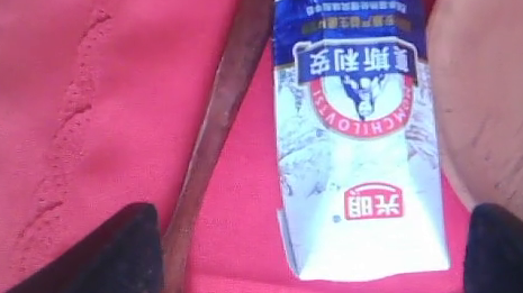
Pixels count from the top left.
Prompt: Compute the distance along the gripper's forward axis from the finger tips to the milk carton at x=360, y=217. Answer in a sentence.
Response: Along the gripper's pointing direction, the milk carton at x=360, y=217 lies ahead of the fingertips by 0.033 meters.

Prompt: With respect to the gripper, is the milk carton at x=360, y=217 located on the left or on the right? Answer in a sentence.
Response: Aligning the TCP with the milk carton at x=360, y=217 requires a shift to the right.

